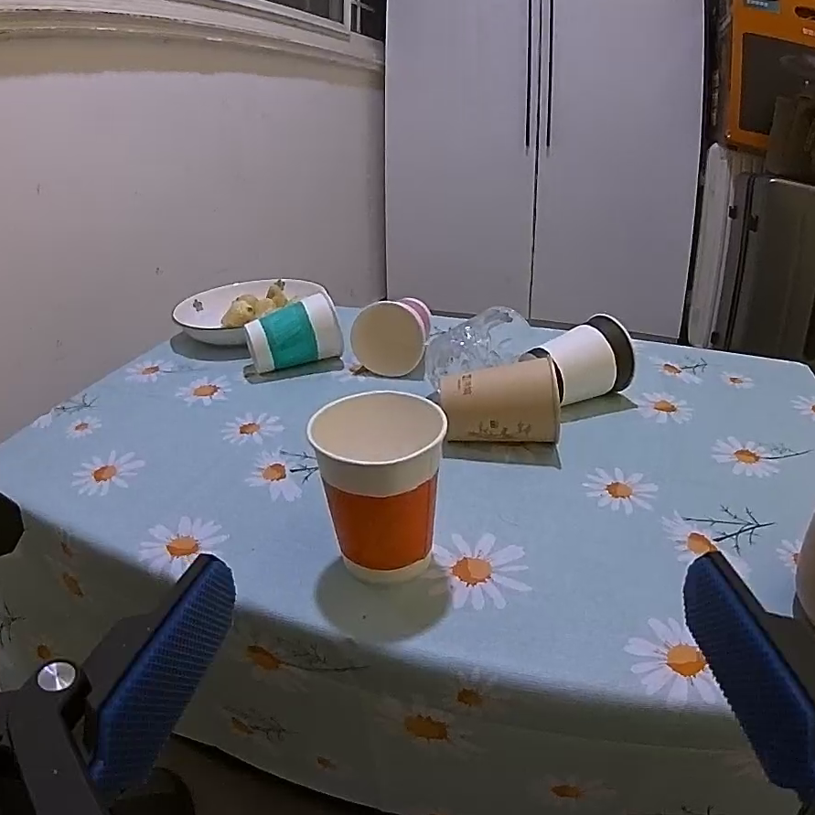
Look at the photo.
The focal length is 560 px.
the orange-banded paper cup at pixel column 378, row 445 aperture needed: 58 mm
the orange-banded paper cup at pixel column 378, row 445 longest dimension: 107 mm
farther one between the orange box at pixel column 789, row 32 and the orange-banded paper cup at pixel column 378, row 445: the orange box
